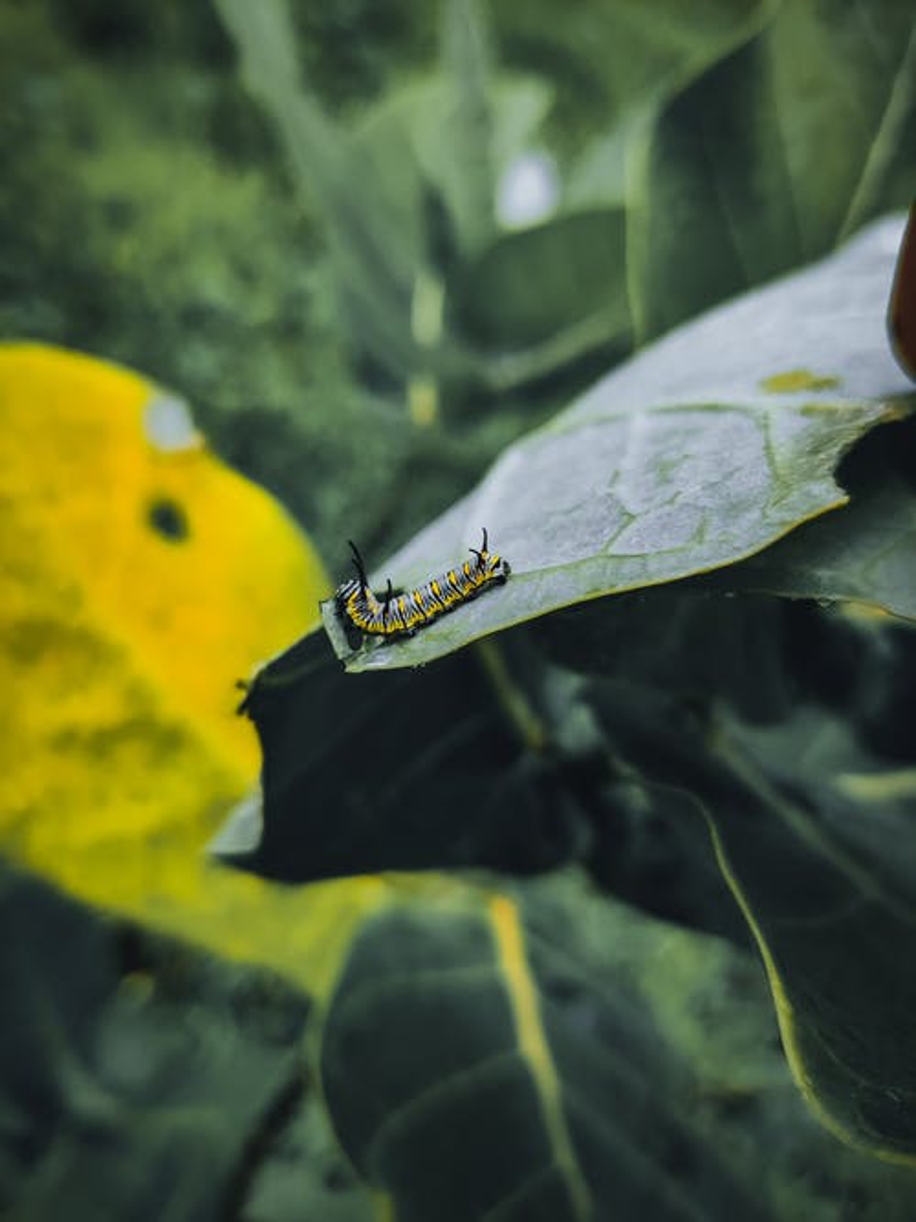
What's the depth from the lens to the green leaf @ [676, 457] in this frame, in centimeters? 17.2 cm
